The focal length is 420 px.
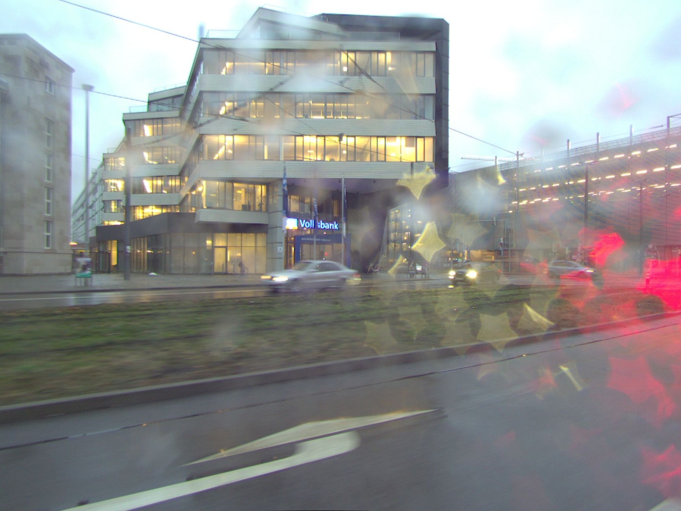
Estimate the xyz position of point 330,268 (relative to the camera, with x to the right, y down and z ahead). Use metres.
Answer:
(-0.49, 0.60, 20.01)

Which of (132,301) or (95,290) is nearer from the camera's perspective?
(132,301)

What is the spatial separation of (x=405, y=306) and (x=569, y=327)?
422cm

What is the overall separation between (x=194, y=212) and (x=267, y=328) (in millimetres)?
33584

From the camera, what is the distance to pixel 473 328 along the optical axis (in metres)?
8.35

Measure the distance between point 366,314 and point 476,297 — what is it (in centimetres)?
663

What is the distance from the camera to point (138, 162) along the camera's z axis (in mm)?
54022

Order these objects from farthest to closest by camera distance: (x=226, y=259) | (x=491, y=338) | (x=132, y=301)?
(x=226, y=259) > (x=132, y=301) > (x=491, y=338)

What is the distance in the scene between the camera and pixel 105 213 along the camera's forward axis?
73801 millimetres

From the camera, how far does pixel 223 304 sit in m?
12.4

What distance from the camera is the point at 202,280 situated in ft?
69.0

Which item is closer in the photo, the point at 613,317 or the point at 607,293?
the point at 613,317

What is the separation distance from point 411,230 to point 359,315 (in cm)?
2460

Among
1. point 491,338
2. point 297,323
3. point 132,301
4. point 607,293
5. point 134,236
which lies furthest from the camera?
point 134,236

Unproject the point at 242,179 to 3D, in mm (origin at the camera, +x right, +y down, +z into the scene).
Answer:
(-9039, -6677, 38197)

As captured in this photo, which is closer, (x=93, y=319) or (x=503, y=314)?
(x=93, y=319)

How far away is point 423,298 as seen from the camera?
47.1 ft

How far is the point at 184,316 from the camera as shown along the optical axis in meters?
9.62

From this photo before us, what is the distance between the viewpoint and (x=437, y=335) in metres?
7.57

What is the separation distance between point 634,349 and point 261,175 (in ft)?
110

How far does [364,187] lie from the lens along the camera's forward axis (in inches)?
1703

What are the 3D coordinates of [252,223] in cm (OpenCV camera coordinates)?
(-839, -286, 3923)

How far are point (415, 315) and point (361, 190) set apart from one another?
36.5 meters
